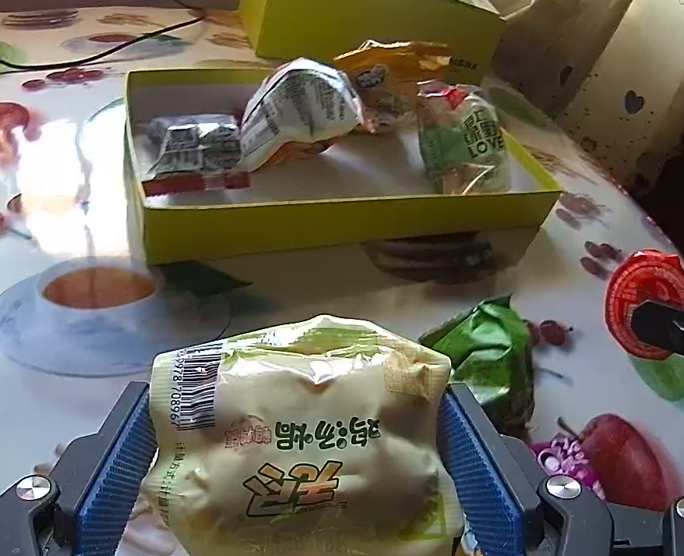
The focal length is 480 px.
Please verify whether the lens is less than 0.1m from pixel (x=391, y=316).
no

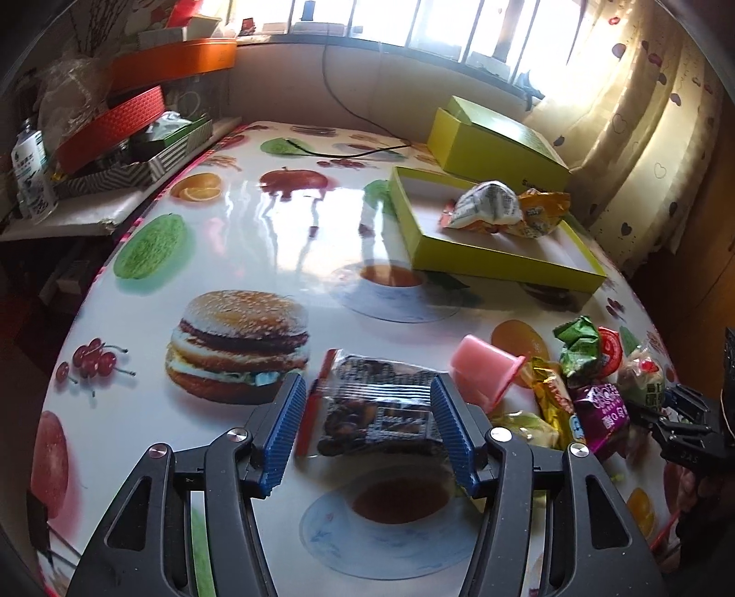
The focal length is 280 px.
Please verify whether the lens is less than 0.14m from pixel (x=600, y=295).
no

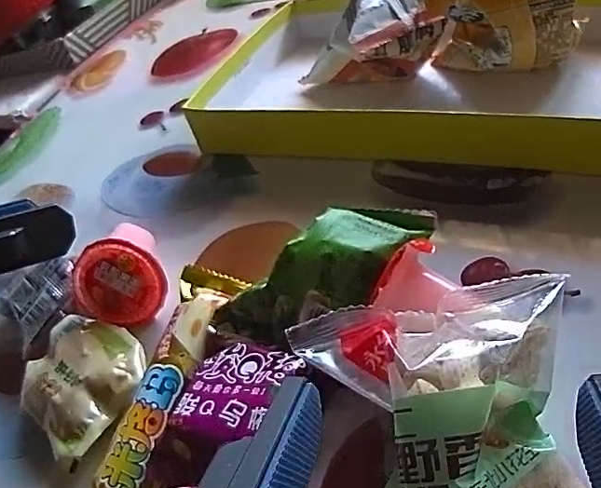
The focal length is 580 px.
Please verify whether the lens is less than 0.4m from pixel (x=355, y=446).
yes

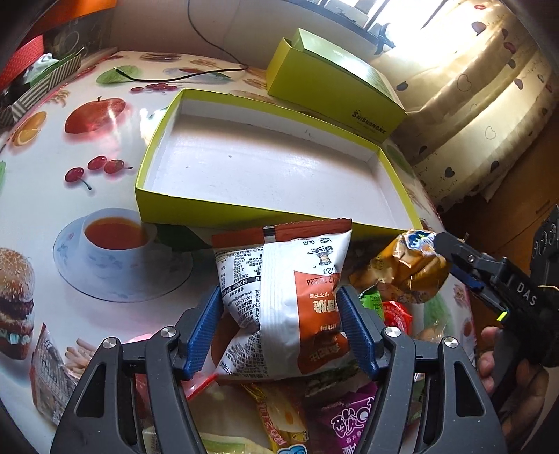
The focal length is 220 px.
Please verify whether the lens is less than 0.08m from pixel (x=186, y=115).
no

